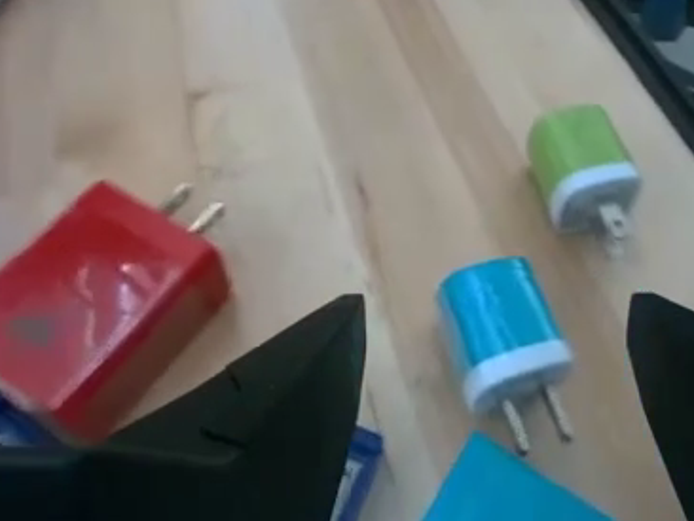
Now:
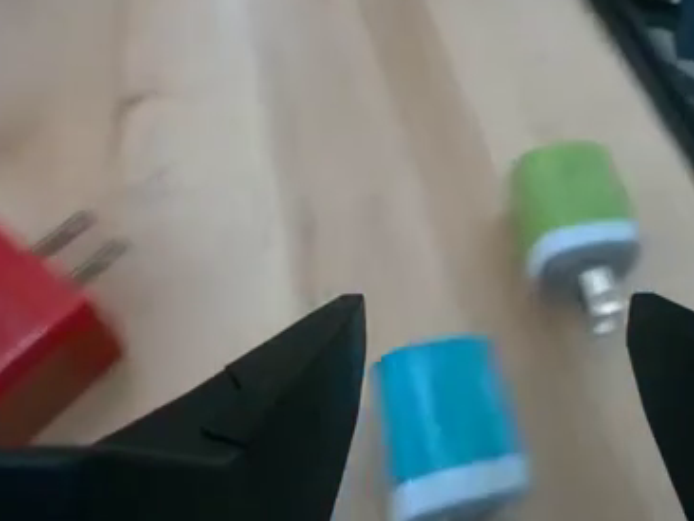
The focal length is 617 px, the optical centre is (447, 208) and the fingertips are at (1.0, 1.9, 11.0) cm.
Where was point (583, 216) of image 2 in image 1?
[592, 162]
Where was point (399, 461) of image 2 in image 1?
[471, 349]
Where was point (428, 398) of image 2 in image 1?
[483, 304]
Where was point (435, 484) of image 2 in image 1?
[501, 362]
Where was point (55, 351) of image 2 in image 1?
[188, 290]
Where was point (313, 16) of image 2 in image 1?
[339, 15]
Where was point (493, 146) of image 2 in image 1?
[506, 116]
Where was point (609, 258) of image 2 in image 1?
[616, 194]
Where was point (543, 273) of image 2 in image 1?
[563, 209]
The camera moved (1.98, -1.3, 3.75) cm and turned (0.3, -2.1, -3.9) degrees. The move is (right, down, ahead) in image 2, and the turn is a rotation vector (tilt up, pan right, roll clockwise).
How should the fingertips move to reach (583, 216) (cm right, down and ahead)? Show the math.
Same point in image 1: (592, 162)
Lens distortion: small
Corrected for the turn = (592, 162) rotated by (-0.3, 2.1, 3.9) degrees = (619, 176)
Shift in y = 176 − 216 = -40 px
Pixels from centre = 176 − 208 = -32 px
Depth = (focal length × move down − pixels from centre × move ahead) / shift = (617 × (-1.3) − (-32) × 3.75) / (-40) = (-802.1 − (-120)) / (-40) = -682.1 / (-40) = 17.1 cm
Right of the camera = (x − centre x) × depth / focal length = (583 − 447) × 17.1 / 617 = 3.8 cm
Down from the camera = (y − centre y) × depth / focal length = (216 − 208) × 17.1 / 617 = 0.2 cm
Offset = (right, down, depth) − fingertips = (3.8, 0.2, 17.1) − (1.0, 1.9, 11.0) = (2.8, -1.7, 6.1) cm
Between the fingers? no
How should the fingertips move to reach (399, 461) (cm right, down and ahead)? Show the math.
Same point in image 1: (471, 349)
Lens distortion: small
Corrected for the turn = (471, 349) rotated by (-0.3, 2.1, 3.9) degrees = (484, 355)
Shift in y = 355 − 461 = -106 px
Pixels from centre = 355 − 208 = 147 px
Depth = (focal length × move down − pixels from centre × move ahead) / shift = (617 × (-1.3) − 147 × 3.75) / (-106) = (-802.1 − 551.25) / (-106) = -1353.35 / (-106) = 12.8 cm
Right of the camera = (x − centre x) × depth / focal length = (399 − 447) × 12.8 / 617 = -1.0 cm
Down from the camera = (y − centre y) × depth / focal length = (461 − 208) × 12.8 / 617 = 5.2 cm
Offset = (right, down, depth) − fingertips = (-1.0, 5.2, 12.8) − (1.0, 1.9, 11.0) = (-2.0, 3.3, 1.8) cm
Between the fingers? no
